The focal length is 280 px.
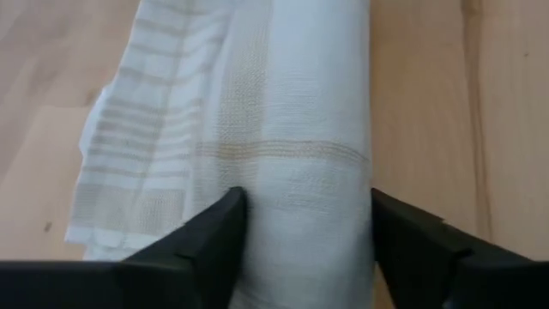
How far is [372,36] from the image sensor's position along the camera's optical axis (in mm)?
160

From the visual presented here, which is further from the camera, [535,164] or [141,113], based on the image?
[141,113]

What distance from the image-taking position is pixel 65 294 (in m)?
0.037

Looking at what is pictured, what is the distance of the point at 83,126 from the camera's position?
184 mm

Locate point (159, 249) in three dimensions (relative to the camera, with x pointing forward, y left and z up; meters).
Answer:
(0.063, 0.027, -0.021)

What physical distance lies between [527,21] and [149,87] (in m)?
0.216

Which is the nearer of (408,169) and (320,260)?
(320,260)

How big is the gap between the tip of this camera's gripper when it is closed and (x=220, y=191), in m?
0.035

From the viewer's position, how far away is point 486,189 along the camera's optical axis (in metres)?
0.118

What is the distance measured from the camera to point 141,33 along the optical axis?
18.5 cm

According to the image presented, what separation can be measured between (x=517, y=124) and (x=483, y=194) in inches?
1.50

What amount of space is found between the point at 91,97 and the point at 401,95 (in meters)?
0.200

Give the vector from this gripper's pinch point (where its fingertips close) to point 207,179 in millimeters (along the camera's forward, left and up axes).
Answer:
(11, 40, 9)

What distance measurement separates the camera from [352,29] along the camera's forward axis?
12.2cm

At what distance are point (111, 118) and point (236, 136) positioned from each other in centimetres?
9.9

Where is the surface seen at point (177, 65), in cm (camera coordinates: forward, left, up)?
(18.2, 6.5, 6.1)

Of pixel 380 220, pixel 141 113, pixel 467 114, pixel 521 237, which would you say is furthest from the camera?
pixel 141 113

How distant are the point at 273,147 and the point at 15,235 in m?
0.171

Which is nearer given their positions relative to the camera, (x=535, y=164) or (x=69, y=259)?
(x=535, y=164)

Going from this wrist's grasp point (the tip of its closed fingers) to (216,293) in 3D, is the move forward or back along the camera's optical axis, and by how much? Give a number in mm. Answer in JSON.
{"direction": "back", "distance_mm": 36}

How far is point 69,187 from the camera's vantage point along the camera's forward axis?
168 mm

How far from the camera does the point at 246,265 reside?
100 mm

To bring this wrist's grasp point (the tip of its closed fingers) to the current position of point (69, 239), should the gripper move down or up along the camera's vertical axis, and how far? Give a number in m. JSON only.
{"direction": "down", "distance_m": 0.026}

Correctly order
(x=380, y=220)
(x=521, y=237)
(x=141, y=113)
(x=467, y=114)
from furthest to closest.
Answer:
(x=141, y=113), (x=467, y=114), (x=521, y=237), (x=380, y=220)

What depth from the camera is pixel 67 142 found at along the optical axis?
0.182 metres

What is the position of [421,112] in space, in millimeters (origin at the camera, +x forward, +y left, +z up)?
(137, -72, 23)

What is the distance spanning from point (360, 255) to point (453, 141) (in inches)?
2.93
